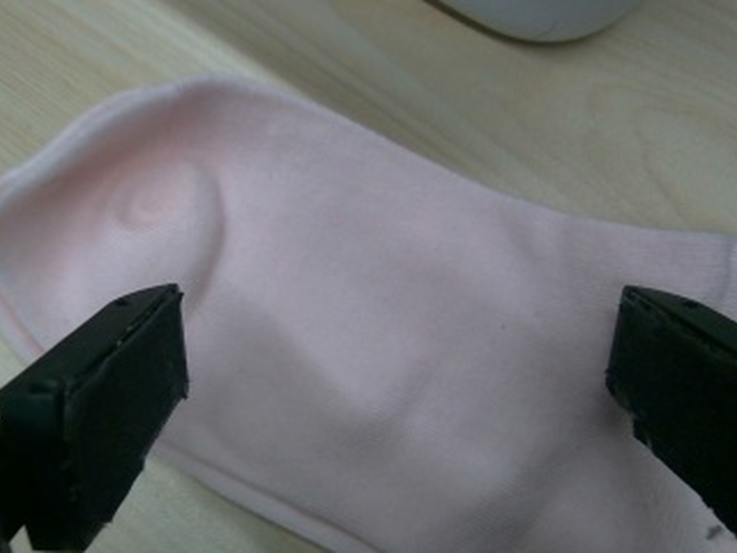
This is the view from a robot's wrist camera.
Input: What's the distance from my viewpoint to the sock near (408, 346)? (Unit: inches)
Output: Around 4.6 inches
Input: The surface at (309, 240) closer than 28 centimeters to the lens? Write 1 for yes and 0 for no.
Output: 1
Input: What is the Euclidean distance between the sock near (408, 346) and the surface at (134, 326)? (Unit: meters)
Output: Around 0.062 meters
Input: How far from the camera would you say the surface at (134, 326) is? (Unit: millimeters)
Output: Around 73 millimeters
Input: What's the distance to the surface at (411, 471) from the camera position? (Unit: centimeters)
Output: Around 10.9 centimeters
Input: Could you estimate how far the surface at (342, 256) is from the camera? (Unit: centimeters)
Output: Around 12.1 centimeters
